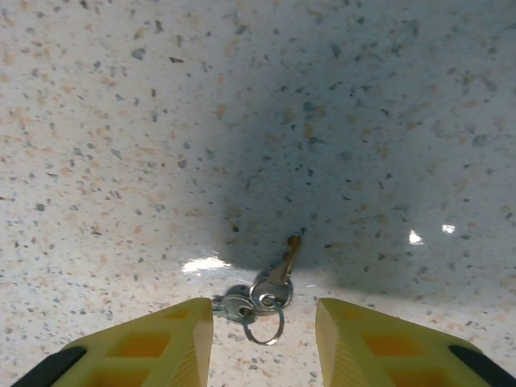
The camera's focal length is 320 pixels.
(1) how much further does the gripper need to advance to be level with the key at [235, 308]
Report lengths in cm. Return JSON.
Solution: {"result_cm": 1.5}
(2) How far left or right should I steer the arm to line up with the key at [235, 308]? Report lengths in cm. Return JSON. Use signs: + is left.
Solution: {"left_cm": 1.0}
